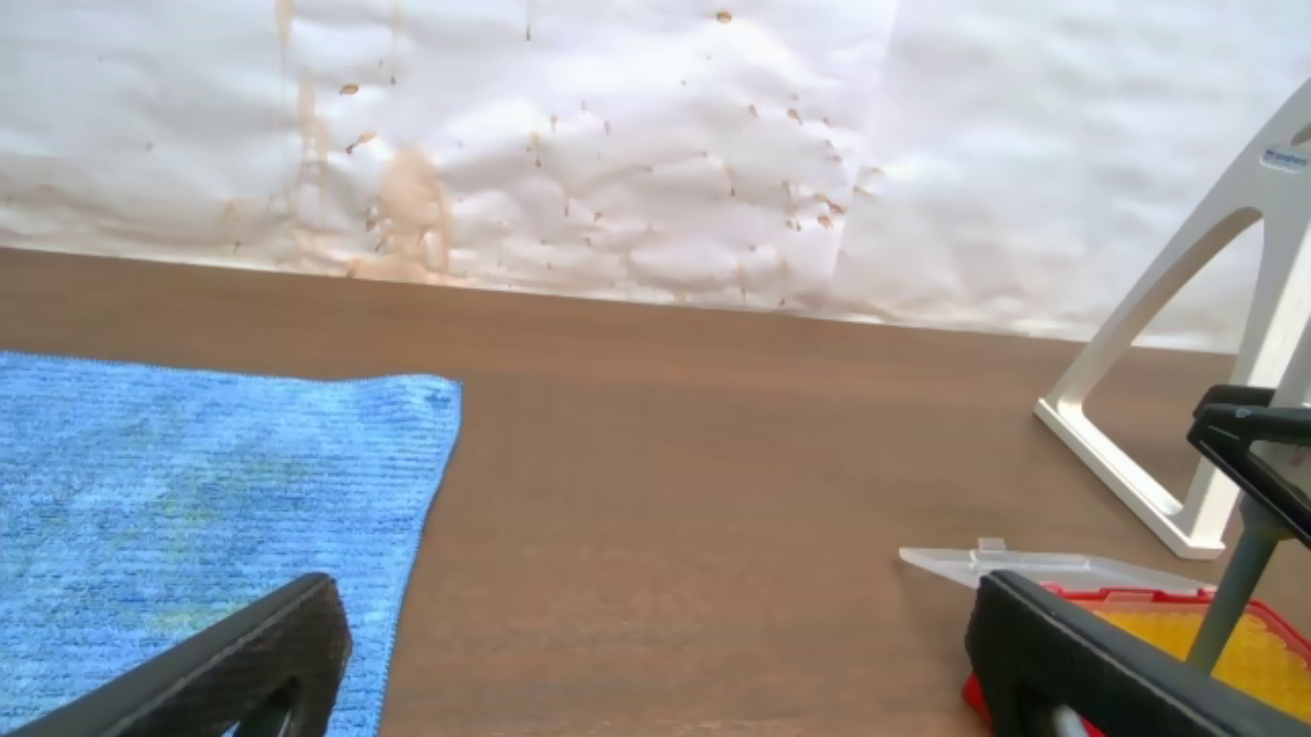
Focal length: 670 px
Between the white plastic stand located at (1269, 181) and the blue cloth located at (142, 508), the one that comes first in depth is the blue cloth.
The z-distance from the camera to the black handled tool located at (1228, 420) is 8.6 inches.
